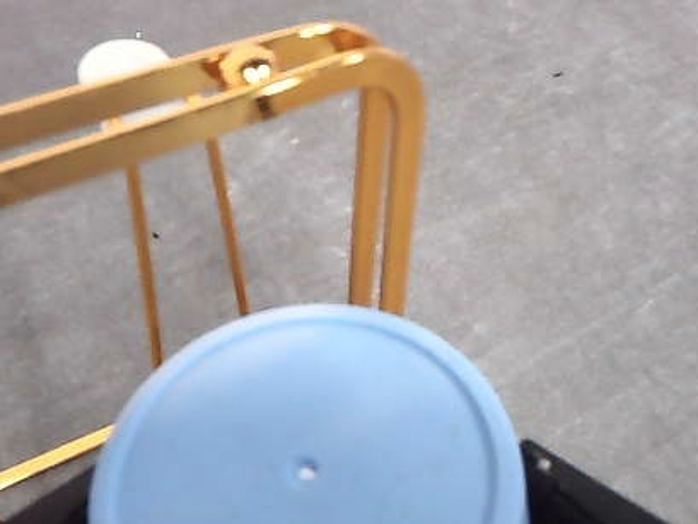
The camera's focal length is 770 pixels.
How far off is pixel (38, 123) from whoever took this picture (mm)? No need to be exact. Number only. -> 105
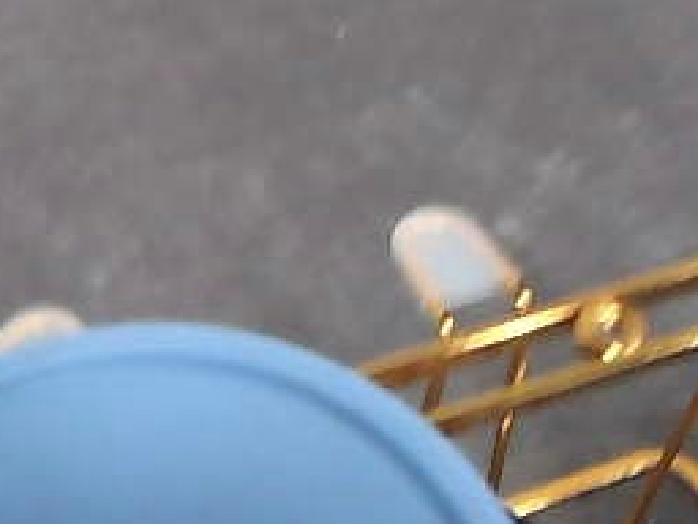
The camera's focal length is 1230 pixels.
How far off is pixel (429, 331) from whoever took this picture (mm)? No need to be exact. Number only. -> 436
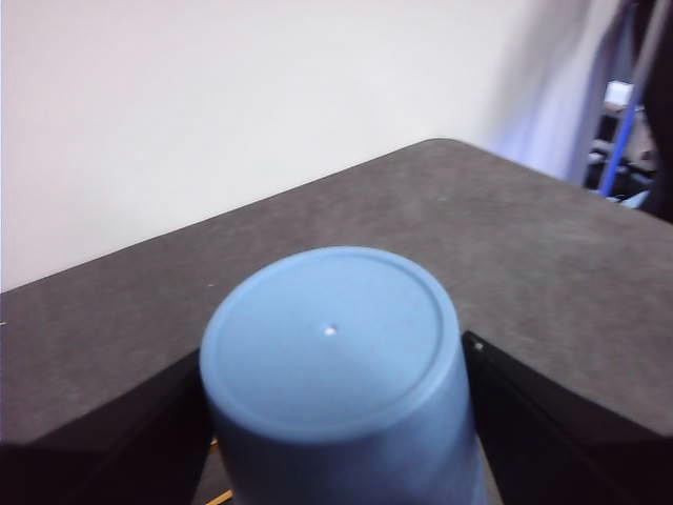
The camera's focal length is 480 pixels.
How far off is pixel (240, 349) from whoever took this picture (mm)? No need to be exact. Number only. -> 100
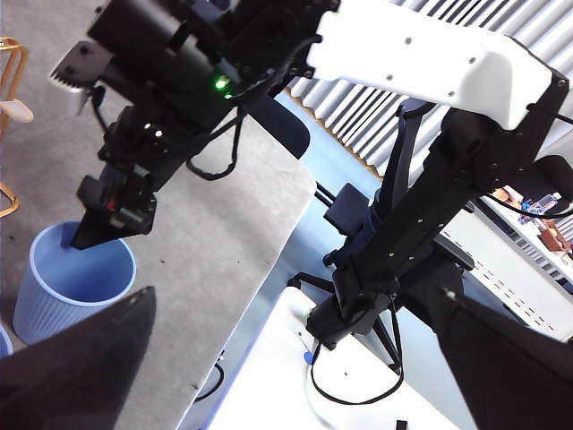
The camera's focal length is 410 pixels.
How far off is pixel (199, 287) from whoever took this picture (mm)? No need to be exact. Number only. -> 537
